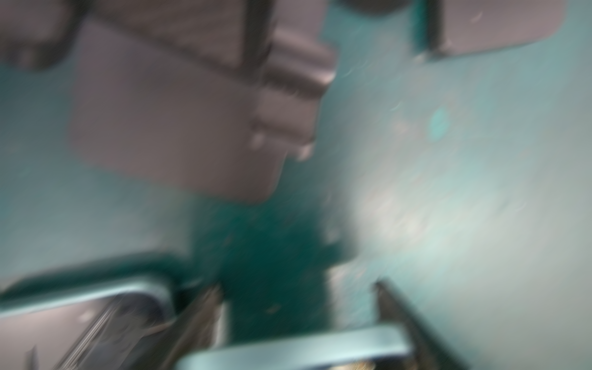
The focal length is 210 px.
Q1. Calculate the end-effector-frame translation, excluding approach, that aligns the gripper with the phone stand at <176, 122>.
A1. left by 1.6 inches, then up by 2.8 inches

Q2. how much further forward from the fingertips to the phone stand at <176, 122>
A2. 0.6 inches

